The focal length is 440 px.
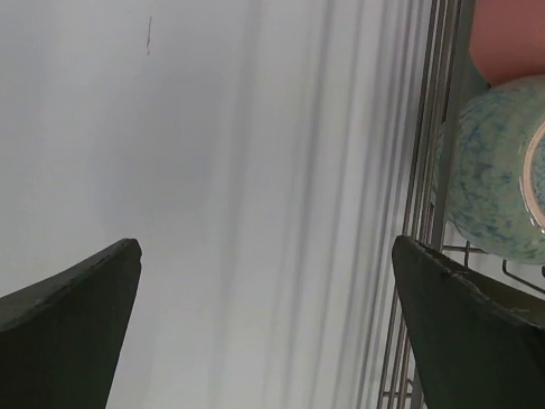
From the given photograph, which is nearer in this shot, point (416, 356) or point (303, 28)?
point (416, 356)

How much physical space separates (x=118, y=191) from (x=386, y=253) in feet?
0.640

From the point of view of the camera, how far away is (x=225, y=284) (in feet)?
1.018

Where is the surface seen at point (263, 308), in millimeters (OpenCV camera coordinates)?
(-7, 74, 315)

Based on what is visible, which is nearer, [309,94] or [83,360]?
[83,360]

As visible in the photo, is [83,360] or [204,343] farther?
[204,343]

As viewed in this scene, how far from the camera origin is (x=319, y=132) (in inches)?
12.08

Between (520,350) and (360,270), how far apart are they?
0.813 feet

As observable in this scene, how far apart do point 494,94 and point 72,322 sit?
232 mm

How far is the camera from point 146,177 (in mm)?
298

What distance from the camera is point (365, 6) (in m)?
0.302

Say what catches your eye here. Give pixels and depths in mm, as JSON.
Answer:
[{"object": "green cup", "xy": [541, 170], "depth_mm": 216}]

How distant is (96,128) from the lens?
0.956 feet

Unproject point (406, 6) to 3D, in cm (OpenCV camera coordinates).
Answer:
(9.5, -14.0, 30.5)

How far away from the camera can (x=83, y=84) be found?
288mm

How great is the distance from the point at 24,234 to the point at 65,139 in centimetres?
7.0

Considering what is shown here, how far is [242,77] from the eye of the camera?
298 mm

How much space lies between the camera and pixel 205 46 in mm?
293
